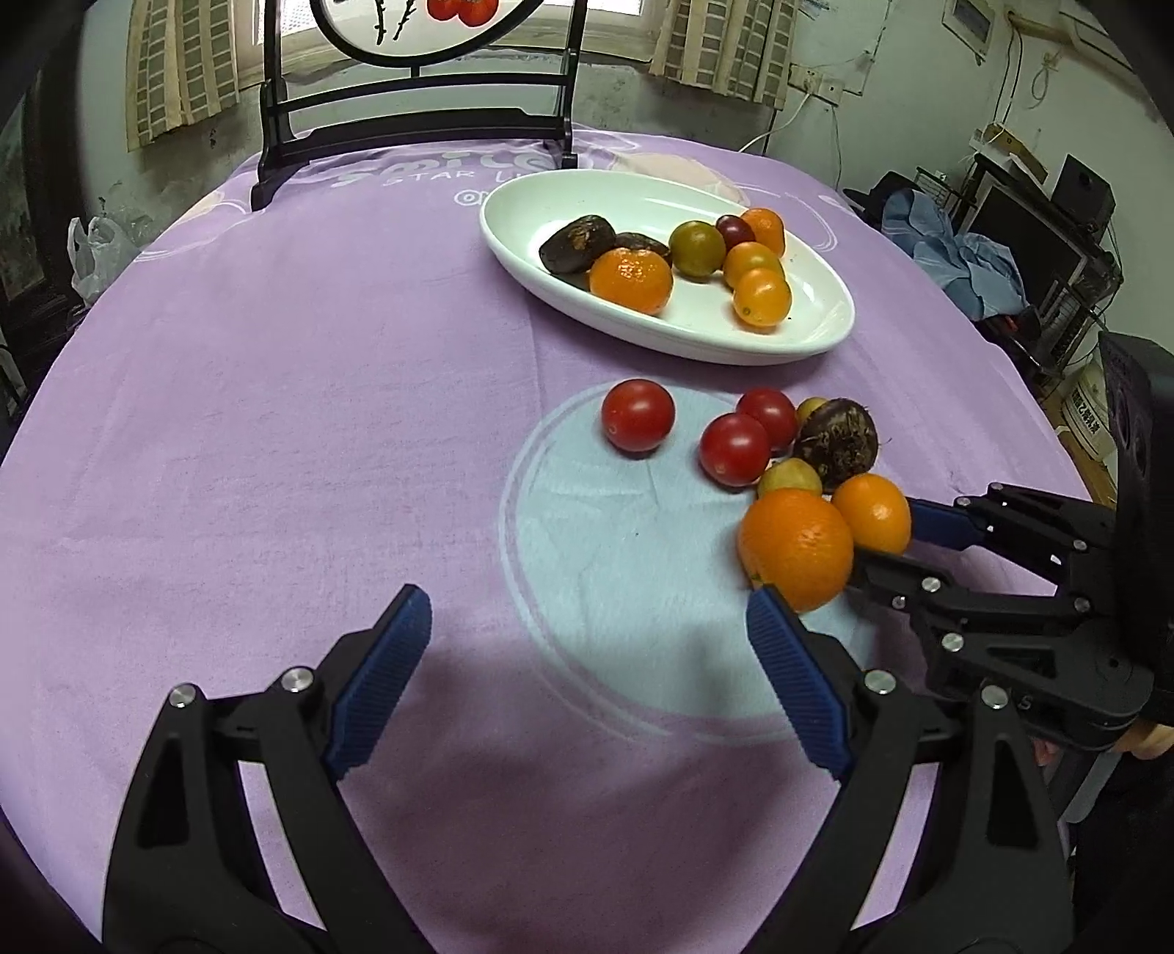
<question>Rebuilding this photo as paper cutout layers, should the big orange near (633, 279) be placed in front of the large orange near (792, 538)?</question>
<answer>No.</answer>
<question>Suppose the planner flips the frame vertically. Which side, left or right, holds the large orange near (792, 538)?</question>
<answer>Right.</answer>
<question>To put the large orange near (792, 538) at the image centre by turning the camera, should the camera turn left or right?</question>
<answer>Right.</answer>
